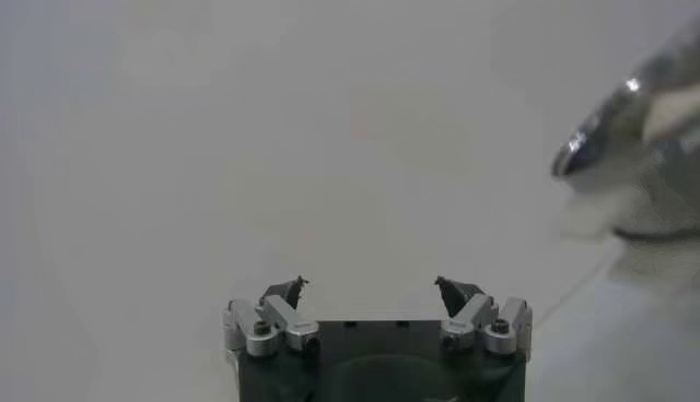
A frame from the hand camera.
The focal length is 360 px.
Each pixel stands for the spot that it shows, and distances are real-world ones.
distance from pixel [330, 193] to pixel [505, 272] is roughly 0.262 m
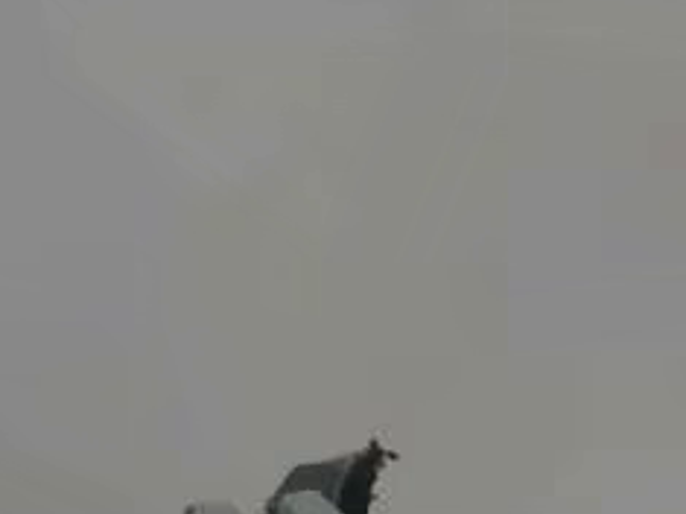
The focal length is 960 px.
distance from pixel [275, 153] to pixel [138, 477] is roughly 0.243 m
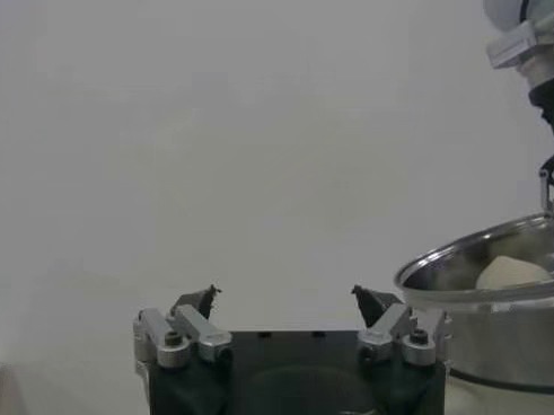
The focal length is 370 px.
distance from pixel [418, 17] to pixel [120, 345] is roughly 0.803 m
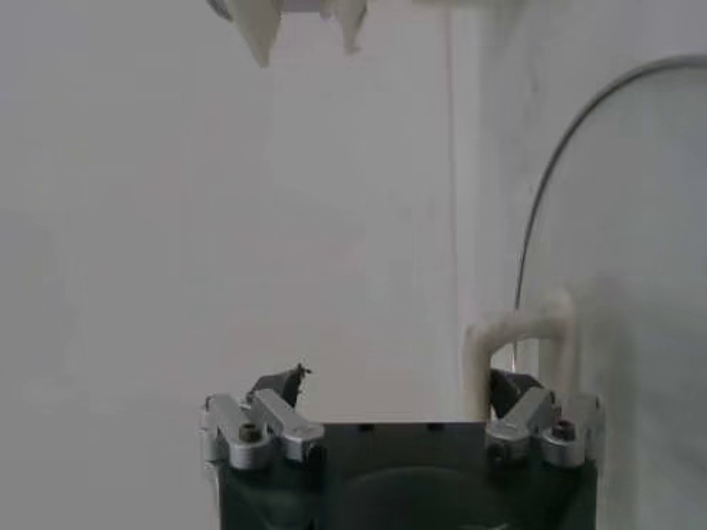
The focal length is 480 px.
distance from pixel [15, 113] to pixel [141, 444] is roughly 0.446 m
